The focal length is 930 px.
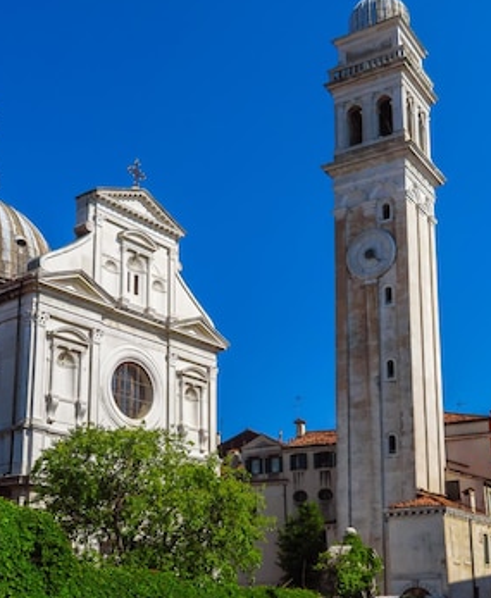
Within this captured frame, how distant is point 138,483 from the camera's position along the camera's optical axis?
83.0 feet

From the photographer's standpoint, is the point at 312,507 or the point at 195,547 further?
the point at 312,507

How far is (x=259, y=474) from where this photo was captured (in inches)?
2042

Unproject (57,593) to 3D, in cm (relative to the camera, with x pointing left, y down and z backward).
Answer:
(362, 568, -1744)

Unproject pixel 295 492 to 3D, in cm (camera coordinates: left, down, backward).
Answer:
(-274, 1055, -5046)

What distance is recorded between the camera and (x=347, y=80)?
5093 cm

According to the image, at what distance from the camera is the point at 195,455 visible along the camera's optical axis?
116 feet

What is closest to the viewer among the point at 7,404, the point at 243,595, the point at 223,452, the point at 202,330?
the point at 243,595

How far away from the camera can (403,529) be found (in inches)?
1599

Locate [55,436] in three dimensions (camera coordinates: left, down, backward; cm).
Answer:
(624, 453, -3018)

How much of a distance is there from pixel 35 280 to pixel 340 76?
26609mm

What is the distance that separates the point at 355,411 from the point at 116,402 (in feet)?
50.8

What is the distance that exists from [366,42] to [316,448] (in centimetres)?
2212

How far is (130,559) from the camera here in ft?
78.8

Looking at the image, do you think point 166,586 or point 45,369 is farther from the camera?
point 45,369

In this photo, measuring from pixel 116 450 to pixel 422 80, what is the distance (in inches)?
1306

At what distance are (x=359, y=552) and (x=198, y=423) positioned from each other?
28.4ft

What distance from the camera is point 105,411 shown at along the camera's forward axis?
106 feet

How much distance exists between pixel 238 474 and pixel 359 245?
69.0ft

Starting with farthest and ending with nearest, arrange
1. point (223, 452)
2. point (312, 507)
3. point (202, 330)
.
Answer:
point (223, 452) > point (312, 507) > point (202, 330)

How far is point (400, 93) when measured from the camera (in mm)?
49012

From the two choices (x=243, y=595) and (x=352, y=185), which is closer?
(x=243, y=595)

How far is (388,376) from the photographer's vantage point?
1753 inches
